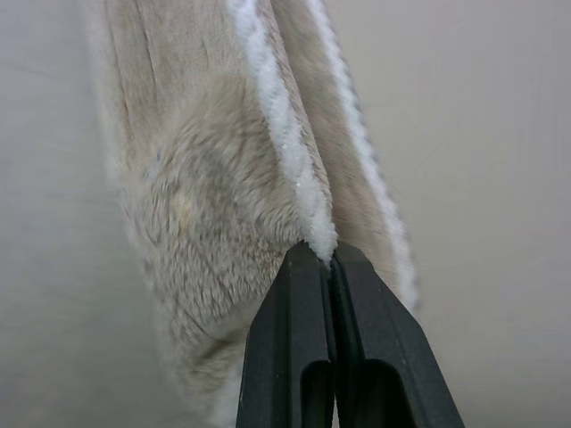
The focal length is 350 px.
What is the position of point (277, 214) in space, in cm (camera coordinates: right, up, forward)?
(-0.1, 0.0, 9.4)

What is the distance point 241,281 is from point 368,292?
40 millimetres

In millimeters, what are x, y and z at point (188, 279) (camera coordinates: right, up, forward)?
(-27, -20, 105)

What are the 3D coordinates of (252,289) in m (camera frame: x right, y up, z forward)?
(-0.008, -0.021, 0.097)

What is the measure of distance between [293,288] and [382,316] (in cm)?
1.8

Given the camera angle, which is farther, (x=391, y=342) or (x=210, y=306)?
(x=210, y=306)

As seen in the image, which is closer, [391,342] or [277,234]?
[391,342]

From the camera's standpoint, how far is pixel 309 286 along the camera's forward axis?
71mm

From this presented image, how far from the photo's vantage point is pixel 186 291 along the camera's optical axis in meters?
0.104

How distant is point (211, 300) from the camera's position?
0.100 metres

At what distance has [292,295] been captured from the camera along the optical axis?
0.226 feet

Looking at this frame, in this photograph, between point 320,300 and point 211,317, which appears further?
point 211,317

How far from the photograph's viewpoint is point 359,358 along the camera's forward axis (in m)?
0.061

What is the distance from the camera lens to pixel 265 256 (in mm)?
96

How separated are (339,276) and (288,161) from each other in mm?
31

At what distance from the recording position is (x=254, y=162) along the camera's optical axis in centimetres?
10.0

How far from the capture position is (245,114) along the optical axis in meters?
0.104

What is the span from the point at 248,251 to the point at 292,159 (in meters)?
0.029

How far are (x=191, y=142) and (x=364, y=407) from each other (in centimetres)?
8.6

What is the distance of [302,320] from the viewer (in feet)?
0.212
